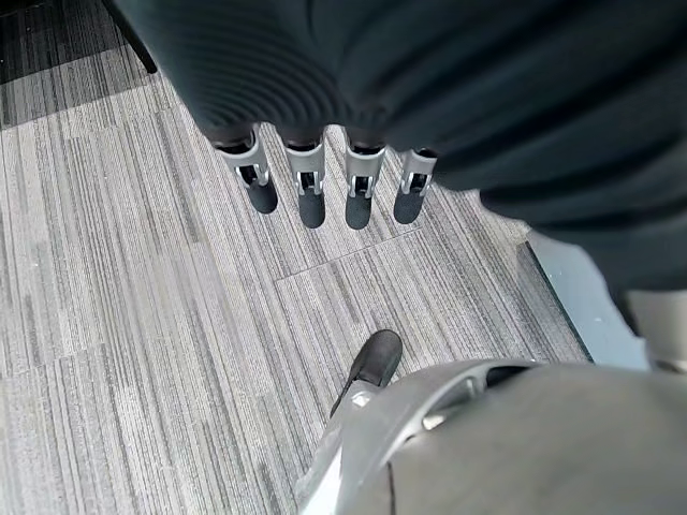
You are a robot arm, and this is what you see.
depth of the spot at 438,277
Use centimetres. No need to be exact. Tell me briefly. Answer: The estimated depth of the spot at 438,277 from the camera is 58 cm.
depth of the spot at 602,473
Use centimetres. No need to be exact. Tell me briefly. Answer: The estimated depth of the spot at 602,473 from the camera is 6 cm.
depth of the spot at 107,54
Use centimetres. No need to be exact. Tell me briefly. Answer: The estimated depth of the spot at 107,54 from the camera is 72 cm.
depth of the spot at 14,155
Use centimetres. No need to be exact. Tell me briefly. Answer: The estimated depth of the spot at 14,155 from the camera is 63 cm.
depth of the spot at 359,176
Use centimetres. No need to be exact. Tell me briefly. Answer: The estimated depth of the spot at 359,176 from the camera is 14 cm.
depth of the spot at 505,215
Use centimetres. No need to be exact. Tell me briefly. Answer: The estimated depth of the spot at 505,215 from the camera is 7 cm.
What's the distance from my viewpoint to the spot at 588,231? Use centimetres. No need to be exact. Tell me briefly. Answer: In camera coordinates, the spot at 588,231 has a depth of 6 cm.
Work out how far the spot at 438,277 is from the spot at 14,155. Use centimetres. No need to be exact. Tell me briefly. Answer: Measured in 3D, the distance from the spot at 438,277 to the spot at 14,155 is 83 cm.
